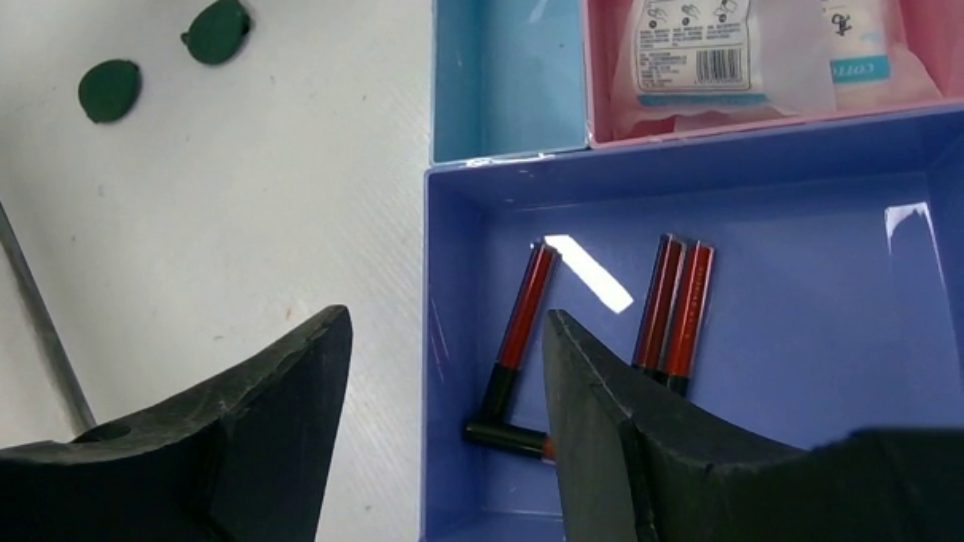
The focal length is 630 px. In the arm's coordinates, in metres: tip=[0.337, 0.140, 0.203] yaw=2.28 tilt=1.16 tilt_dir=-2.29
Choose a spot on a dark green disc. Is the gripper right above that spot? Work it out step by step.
Dark green disc: at (219, 31)
Where the gripper would land: (571, 371)
Gap right in the image ≈ -0.242 m
Gap up in the image ≈ 0.243 m
Image right, in the arm's axes = (cos(yaw), sin(yaw)) = (cos(2.28), sin(2.28)) = (-0.651, 0.759)
Image up, in the arm's axes = (-sin(yaw), cos(yaw)) = (-0.759, -0.651)
Move = gap right × image right + gap up × image up = -0.242 × (-0.651, 0.759) + 0.243 × (-0.759, -0.651) = (-0.027, -0.342) m
New position = tip + move = (0.337, 0.140) + (-0.027, -0.342) = (0.310, -0.202) m
Distance to move = √((-0.027)² + (-0.342)²) = 0.343 m
Lined up (within 0.02 m)? 0.343 ≥ 0.02, so no
